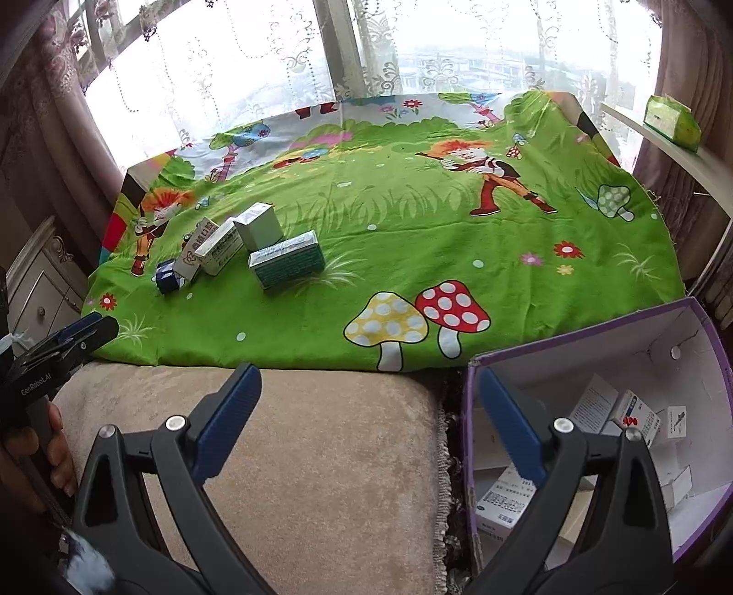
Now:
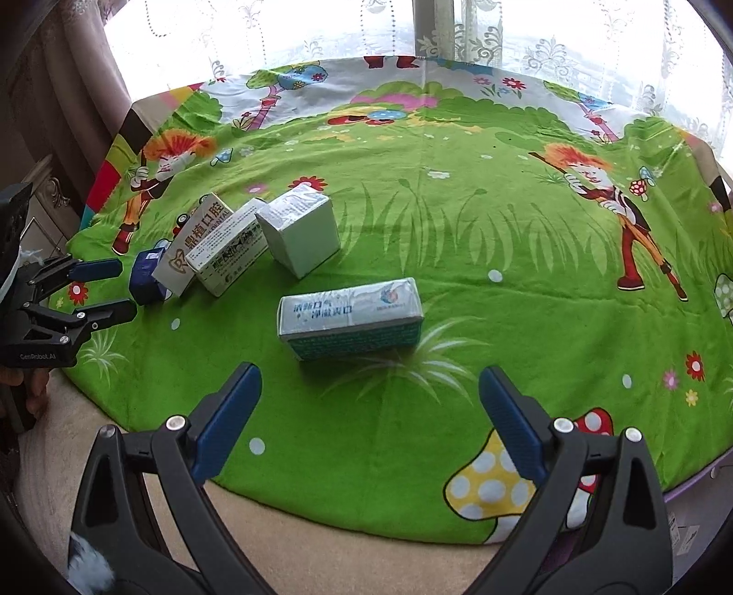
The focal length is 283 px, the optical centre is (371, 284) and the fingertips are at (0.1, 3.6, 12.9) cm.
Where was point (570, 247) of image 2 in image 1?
[431, 202]
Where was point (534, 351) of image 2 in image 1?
[397, 257]
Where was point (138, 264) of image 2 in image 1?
[160, 269]
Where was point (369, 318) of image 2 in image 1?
[292, 249]
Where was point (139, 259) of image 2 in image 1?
[159, 267]
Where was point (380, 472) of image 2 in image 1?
[307, 329]
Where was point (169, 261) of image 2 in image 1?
[183, 259]
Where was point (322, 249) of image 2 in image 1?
[272, 235]
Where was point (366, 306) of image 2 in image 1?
[291, 245]
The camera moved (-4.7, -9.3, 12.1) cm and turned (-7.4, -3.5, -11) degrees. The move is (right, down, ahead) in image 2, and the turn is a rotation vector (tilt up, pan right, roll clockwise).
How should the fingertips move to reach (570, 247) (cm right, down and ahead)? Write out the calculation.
In image 1: (431, 202)
Lens distortion: too large to triangulate
Depth by eye ≈ 18.5 cm
Right of the camera ≈ 16.0 cm
Down from the camera ≈ -3.0 cm
Offset = (right, down, depth) - fingertips = (16.0, -3.0, 18.5) - (0.1, 3.6, 12.9) = (15.9, -6.6, 5.6) cm
Would closing now pinch that exact spot? no
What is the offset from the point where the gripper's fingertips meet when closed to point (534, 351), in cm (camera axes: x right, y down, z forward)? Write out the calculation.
In image 1: (397, 257)
Lens distortion: too large to triangulate
Depth by eye ≈ 14.1 cm
Right of the camera ≈ 9.5 cm
Down from the camera ≈ 3.9 cm
Offset = (right, down, depth) - fingertips = (9.5, 3.9, 14.1) - (0.1, 3.6, 12.9) = (9.4, 0.3, 1.2) cm
Would closing now pinch that exact spot? no
